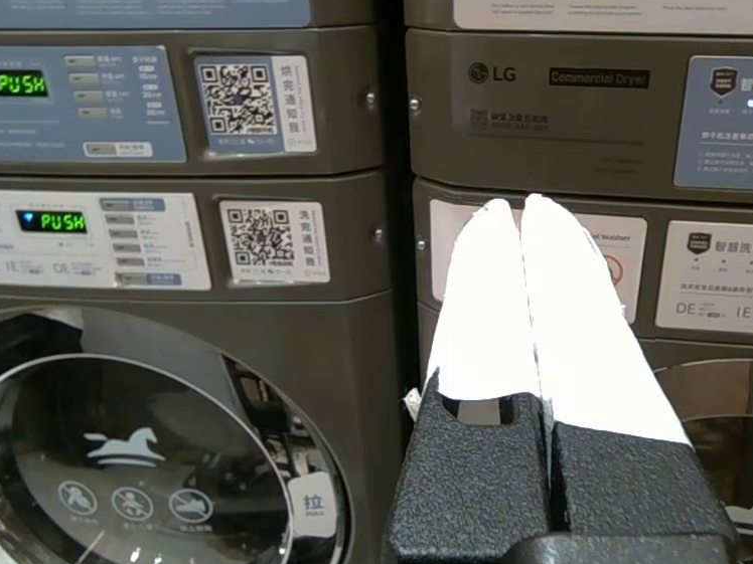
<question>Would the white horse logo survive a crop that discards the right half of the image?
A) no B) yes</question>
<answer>B</answer>
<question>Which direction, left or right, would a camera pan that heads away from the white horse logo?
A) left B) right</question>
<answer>B</answer>
